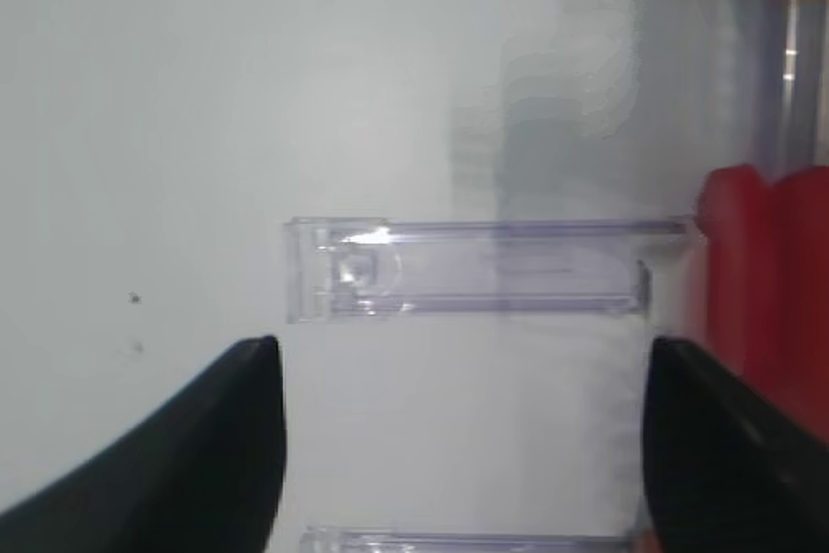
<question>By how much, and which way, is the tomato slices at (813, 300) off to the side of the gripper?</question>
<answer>0.092 m right, roughly.</answer>
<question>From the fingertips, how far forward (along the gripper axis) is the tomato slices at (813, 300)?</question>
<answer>Close to 0.081 m.</answer>
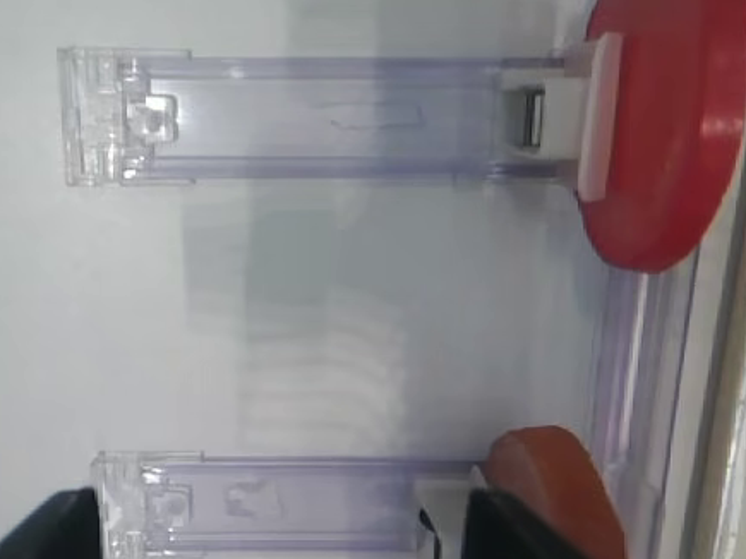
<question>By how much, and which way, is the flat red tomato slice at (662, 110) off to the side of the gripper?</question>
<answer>0.084 m right, roughly.</answer>
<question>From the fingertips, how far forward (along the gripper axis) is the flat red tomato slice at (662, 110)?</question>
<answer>Close to 0.086 m.</answer>
